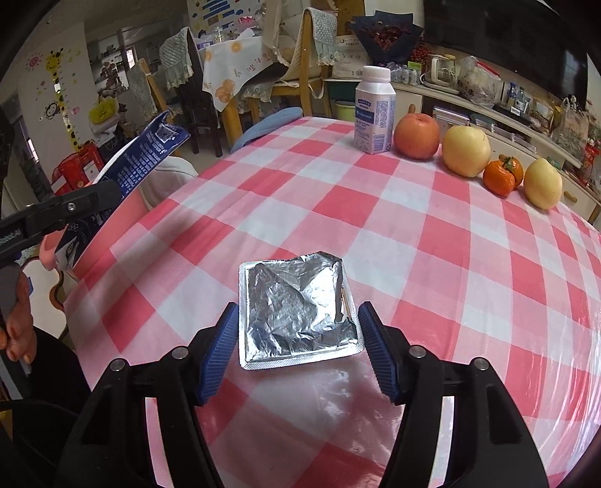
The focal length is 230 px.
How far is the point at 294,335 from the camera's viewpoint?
107 mm

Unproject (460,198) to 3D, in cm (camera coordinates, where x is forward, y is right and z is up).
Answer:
(23.9, 20.1, 6.5)

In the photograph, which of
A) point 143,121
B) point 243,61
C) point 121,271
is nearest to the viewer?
point 121,271

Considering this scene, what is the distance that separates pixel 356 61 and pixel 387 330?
1616 mm

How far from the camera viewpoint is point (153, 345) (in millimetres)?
145

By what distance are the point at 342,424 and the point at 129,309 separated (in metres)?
0.203

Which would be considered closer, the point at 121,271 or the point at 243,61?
the point at 121,271

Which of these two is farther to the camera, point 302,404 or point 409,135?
point 409,135

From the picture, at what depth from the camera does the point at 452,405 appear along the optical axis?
0.101 meters

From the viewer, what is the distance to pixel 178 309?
168mm

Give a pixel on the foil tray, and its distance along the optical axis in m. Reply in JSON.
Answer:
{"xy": [299, 312], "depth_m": 0.113}

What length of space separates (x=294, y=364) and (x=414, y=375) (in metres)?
0.056

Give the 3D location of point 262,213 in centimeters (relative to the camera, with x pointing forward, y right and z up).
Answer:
(24.0, -4.2, 3.7)

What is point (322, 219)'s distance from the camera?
0.742 ft

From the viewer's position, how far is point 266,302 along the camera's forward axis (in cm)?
11.7

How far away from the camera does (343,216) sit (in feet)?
0.743

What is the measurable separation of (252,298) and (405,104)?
138.3 centimetres

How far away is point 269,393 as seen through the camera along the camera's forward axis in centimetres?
12.4
